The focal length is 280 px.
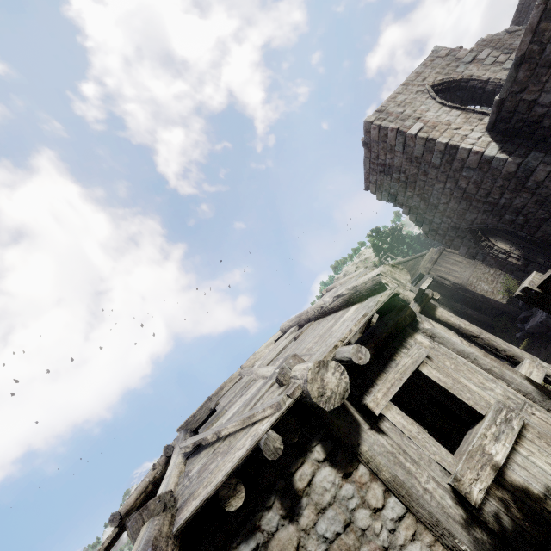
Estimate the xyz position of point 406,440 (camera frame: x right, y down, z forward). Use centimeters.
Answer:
(175, 220, 368)

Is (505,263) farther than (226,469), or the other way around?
(505,263)

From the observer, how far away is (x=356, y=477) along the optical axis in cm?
338

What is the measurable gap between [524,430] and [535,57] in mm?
10470

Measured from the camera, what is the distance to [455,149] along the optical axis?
10.5 metres

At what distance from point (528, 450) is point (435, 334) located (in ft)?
5.65

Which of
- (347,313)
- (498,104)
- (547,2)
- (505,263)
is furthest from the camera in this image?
(505,263)

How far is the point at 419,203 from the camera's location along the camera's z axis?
13.9 meters

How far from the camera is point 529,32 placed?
775 cm

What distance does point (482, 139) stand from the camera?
403 inches

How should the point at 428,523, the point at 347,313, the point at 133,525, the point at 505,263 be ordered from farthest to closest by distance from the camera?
the point at 505,263 → the point at 347,313 → the point at 133,525 → the point at 428,523

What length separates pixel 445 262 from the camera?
20.9 meters

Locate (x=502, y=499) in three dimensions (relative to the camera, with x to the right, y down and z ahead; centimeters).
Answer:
(262, 259, 318)

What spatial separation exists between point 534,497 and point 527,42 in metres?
11.2

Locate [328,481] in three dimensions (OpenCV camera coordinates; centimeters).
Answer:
(65, 253, 338)

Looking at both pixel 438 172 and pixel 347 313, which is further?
pixel 438 172

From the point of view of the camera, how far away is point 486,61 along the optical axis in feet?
39.5

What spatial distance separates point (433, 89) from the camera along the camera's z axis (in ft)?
40.7

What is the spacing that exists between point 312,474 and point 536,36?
1227cm

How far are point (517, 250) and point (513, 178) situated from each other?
4317mm

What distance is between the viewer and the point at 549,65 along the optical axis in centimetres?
800

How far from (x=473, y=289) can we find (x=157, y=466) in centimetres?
2110

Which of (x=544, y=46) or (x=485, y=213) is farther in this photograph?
(x=485, y=213)
